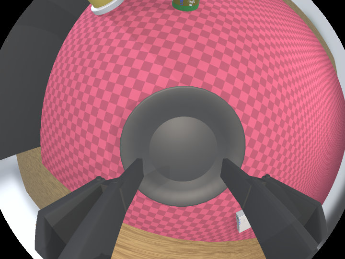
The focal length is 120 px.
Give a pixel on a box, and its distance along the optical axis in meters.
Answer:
(242,221), 0.182 meters

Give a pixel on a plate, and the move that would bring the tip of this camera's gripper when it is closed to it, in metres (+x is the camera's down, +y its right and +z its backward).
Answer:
[182, 144], offset (-0.021, 0.004, -0.052)

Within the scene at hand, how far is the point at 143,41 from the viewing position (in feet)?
0.522

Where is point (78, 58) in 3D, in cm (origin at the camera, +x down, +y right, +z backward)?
(-15.2, -20.4, -16.3)

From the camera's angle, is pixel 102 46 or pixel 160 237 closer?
pixel 102 46

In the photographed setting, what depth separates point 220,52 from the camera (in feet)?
0.520

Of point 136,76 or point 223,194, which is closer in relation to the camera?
point 136,76

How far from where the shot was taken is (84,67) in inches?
6.54

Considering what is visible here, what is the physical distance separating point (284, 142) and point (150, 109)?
282mm

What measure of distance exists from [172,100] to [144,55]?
0.093m

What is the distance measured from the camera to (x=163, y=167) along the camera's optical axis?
182 mm

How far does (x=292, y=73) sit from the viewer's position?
6.02 inches

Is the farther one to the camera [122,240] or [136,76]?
[122,240]

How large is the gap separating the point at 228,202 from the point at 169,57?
29.4 cm

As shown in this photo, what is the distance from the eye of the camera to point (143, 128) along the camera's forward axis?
0.168 meters

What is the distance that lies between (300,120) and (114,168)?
1.416ft

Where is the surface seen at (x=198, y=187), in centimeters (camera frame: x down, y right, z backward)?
(9.8, 4.3, -17.9)

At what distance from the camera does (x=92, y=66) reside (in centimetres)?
16.6

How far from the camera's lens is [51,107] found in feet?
0.586
